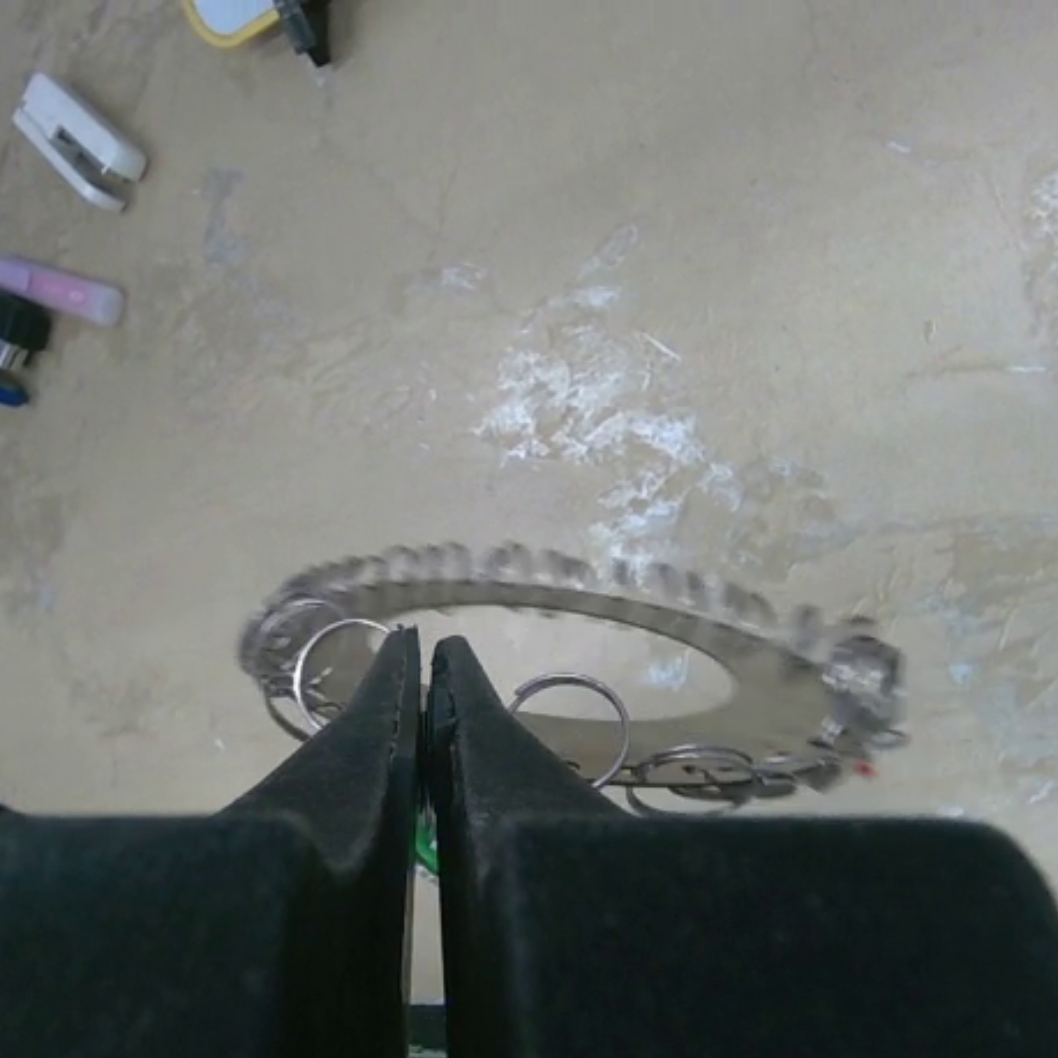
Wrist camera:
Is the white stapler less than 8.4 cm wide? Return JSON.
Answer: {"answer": true}
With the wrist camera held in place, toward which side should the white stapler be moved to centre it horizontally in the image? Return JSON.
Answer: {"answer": "right"}
